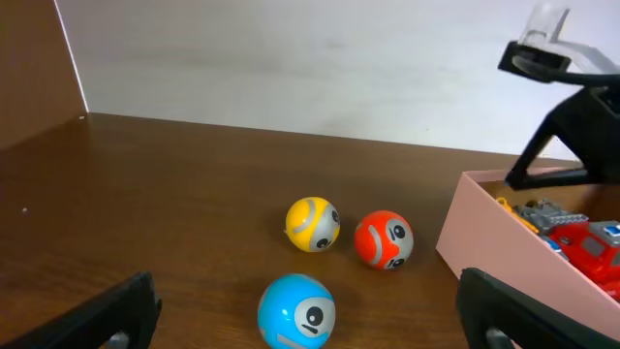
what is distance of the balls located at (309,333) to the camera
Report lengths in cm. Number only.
21.6
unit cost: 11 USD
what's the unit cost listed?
11 USD
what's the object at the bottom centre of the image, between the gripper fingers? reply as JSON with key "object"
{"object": "blue ball with a cartoon face"}
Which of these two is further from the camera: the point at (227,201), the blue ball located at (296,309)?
point at (227,201)
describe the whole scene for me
Three small balls with cartoon faces, one yellow, one red and one blue, sit on a dark brown wooden surface in front of a pale wall. On the right is an open pink box holding toys, including something red. Black gripper parts show at the bottom edge, and another black device hangs into view at the upper right.
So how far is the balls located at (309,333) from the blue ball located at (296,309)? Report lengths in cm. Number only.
1.8
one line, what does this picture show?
A gripper's view of three coloured face balls on a brown wooden surface beside a pink box of toys.
